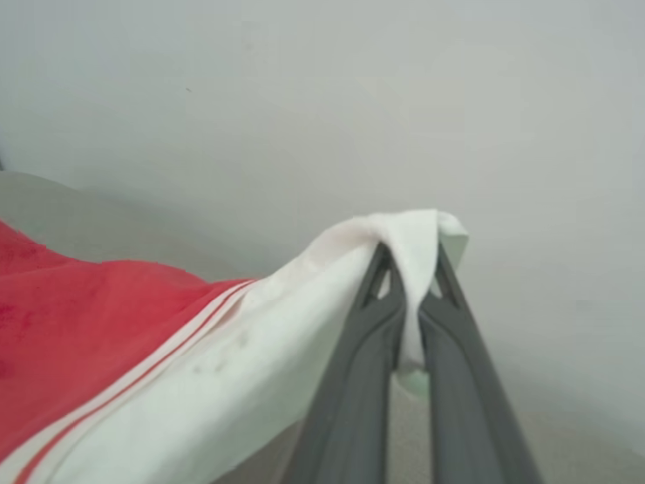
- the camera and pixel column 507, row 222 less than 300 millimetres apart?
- no
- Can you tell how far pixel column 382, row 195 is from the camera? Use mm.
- Estimated at 589 millimetres.
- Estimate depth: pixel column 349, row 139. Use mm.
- I'd say 578 millimetres.
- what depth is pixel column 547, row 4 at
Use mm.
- It's about 383 millimetres away.
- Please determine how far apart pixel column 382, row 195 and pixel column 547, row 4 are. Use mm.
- 306 millimetres
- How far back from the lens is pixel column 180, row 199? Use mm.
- About 826 millimetres.
